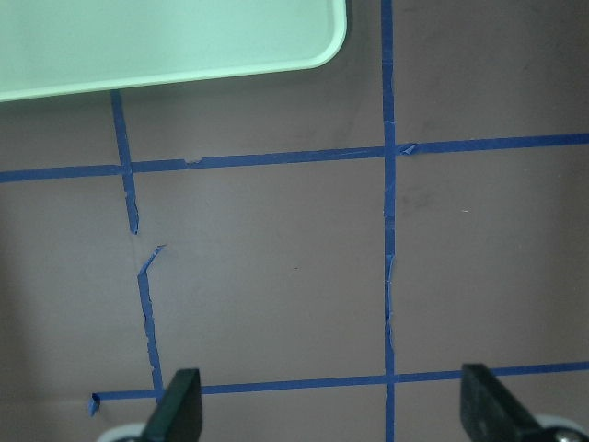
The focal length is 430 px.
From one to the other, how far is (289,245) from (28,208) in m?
0.247

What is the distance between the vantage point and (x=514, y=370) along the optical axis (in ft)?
1.482

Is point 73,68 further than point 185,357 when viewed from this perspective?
No

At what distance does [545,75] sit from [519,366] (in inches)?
11.55

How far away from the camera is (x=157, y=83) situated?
0.358m

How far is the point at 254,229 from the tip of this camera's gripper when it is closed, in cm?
25.9

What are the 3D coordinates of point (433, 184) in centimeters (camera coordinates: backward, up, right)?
(-40.1, 3.6, 13.0)

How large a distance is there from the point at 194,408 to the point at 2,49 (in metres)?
0.378

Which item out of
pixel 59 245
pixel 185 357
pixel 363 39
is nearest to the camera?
pixel 363 39

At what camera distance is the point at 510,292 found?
16.91 inches

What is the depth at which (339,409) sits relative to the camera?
46.0 centimetres

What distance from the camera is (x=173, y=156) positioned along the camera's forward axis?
1.279 feet

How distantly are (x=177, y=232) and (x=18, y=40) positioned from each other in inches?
8.30

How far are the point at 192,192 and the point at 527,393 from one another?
0.410 metres

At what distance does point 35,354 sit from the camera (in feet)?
1.434

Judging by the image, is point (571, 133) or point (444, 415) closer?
point (571, 133)

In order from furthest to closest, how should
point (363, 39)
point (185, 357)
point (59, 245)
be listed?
point (185, 357) > point (59, 245) > point (363, 39)

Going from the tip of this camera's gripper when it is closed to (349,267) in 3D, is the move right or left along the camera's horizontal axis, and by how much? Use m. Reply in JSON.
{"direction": "right", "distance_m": 0.040}

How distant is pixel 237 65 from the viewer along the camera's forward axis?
1.214 ft

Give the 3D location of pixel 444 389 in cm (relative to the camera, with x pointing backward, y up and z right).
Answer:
(-45.6, -17.9, 15.9)

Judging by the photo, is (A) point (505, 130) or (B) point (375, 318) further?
(B) point (375, 318)

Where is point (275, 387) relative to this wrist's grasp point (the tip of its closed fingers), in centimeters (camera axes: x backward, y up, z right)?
(-29.1, -11.6, -3.3)

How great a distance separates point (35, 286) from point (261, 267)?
224 mm

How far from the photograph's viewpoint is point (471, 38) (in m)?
0.369

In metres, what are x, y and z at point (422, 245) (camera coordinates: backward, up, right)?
(-0.416, -0.022, 0.124)

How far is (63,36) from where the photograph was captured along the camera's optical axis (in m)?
0.362

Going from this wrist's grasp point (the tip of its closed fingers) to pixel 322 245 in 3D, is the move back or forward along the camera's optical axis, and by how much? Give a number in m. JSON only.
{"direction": "forward", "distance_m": 0.253}
